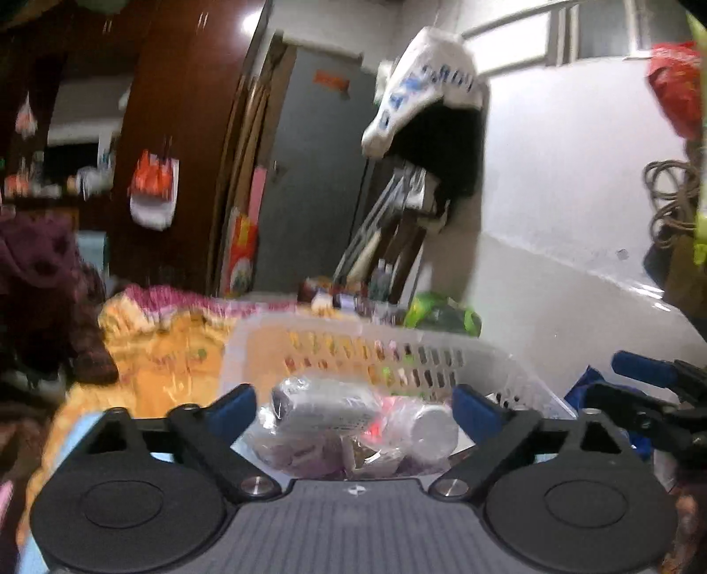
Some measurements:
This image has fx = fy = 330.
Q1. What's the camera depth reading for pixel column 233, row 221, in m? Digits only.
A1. 2.24

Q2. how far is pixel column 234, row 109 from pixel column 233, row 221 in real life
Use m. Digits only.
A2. 0.83

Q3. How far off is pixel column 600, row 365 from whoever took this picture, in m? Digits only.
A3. 0.64

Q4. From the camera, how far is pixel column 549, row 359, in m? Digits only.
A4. 0.81

